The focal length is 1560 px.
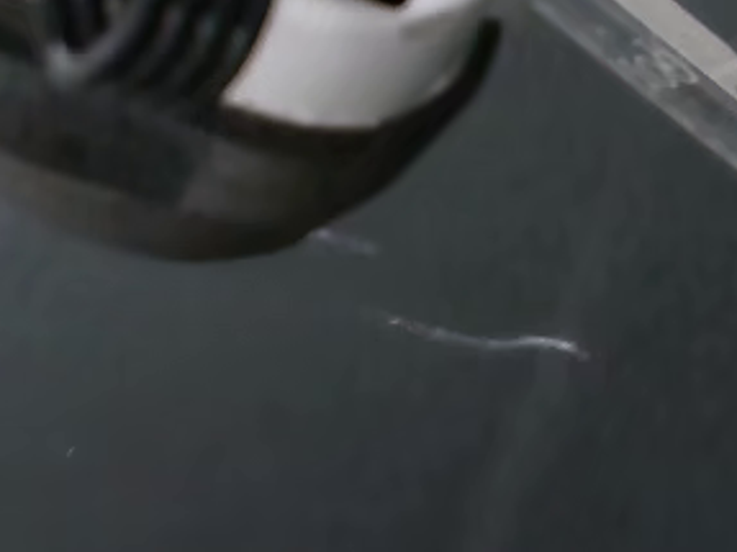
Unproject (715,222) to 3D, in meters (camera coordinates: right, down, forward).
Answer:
(0.056, -0.009, 0.249)

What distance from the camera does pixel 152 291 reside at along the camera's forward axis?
0.394 m

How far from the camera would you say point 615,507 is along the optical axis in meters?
0.226

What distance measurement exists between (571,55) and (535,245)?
0.052 meters

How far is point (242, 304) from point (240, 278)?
0.45 inches

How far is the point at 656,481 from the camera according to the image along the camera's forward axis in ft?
0.731

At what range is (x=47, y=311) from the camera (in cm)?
43.5

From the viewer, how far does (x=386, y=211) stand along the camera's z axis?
331 millimetres

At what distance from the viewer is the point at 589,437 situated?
0.239 meters

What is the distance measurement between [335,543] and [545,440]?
1.81 inches

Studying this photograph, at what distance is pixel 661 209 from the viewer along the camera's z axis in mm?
261

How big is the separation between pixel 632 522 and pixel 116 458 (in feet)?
0.521

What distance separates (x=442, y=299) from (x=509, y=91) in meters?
0.055

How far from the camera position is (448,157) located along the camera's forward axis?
32.6cm

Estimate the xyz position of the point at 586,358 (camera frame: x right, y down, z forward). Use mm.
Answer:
(35, 13, 252)

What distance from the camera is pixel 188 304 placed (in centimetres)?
37.5

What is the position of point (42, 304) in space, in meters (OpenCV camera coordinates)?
(-0.089, 0.007, 0.442)

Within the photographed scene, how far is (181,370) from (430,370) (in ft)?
0.294
